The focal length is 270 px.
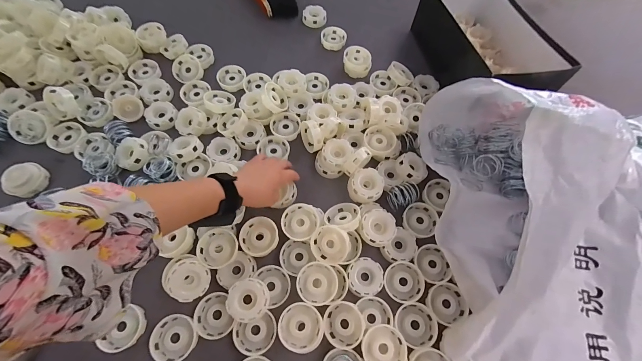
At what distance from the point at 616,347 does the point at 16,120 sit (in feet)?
3.857

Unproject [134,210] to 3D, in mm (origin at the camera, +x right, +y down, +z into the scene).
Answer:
(-195, 31, 281)

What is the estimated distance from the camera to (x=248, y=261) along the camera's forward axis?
1.529 ft

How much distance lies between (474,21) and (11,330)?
0.969 metres

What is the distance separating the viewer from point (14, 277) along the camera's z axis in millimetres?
189

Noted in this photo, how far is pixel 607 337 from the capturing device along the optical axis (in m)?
0.373

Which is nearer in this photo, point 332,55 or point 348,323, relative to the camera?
point 348,323

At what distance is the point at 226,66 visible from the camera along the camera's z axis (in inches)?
26.55

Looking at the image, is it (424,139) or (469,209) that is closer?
(469,209)

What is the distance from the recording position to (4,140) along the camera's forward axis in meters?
0.617

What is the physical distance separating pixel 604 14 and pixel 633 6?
67mm

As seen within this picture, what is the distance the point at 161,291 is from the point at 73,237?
0.861 feet

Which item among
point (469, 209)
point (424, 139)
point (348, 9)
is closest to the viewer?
point (469, 209)

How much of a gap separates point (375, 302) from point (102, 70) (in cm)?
86.1

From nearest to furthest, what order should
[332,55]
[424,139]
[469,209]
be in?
[469,209] < [424,139] < [332,55]

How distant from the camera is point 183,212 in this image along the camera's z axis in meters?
0.338

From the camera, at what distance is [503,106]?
51.6 cm

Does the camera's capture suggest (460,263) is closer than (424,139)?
Yes

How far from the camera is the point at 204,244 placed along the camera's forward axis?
0.469 m

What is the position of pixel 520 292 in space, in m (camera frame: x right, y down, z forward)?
(0.249, 0.141, 0.338)

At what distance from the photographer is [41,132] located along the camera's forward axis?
1.980 ft

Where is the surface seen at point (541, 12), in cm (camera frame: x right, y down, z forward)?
(68.1, -52.0, 83.4)

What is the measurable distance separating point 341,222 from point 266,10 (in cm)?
64.0
